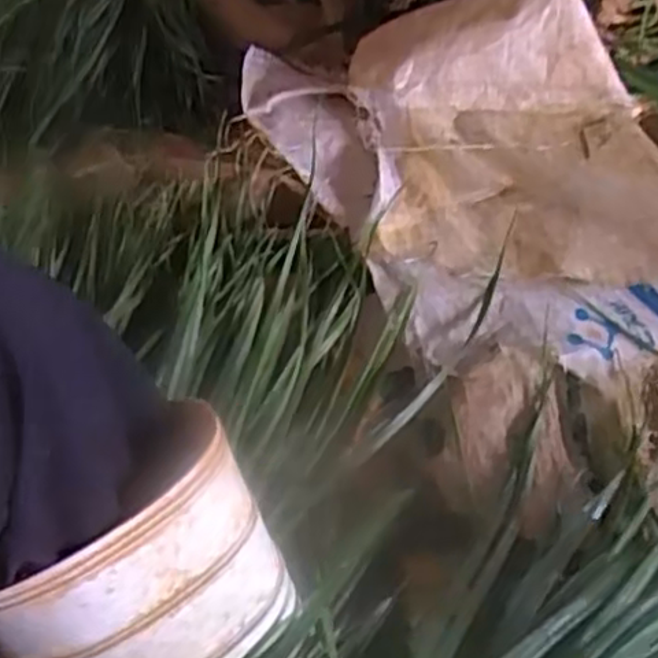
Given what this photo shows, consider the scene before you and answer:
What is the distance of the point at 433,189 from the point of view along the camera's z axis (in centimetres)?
95.5

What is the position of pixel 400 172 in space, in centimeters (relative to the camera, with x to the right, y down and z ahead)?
(7.9, -17.2, 97.2)

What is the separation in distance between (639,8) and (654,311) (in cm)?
37.7

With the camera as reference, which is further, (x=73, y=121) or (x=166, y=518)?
(x=73, y=121)

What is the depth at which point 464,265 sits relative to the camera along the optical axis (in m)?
0.88

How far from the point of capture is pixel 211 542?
41.8 cm

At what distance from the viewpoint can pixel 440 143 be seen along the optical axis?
3.159 feet

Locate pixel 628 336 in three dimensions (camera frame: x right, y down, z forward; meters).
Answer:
(0.281, 0.007, 0.831)

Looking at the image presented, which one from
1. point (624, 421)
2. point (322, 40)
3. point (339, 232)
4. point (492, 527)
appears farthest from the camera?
point (322, 40)

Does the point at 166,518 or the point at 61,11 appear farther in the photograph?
the point at 61,11

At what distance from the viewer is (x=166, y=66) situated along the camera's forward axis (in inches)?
42.96

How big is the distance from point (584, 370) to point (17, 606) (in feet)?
1.84

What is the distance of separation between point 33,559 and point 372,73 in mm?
727

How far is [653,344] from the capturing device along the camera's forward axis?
0.83 meters

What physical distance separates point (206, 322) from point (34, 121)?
45.7 centimetres

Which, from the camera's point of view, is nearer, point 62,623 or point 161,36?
point 62,623

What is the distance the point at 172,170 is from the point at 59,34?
0.34 meters

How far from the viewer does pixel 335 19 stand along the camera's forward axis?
119.8 cm

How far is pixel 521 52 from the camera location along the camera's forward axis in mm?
940

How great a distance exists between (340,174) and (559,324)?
304 millimetres

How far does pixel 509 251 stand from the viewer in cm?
87.2

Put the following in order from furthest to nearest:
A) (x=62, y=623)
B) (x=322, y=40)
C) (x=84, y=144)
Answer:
(x=322, y=40), (x=84, y=144), (x=62, y=623)

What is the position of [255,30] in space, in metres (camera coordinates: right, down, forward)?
(-0.100, -0.407, 1.211)
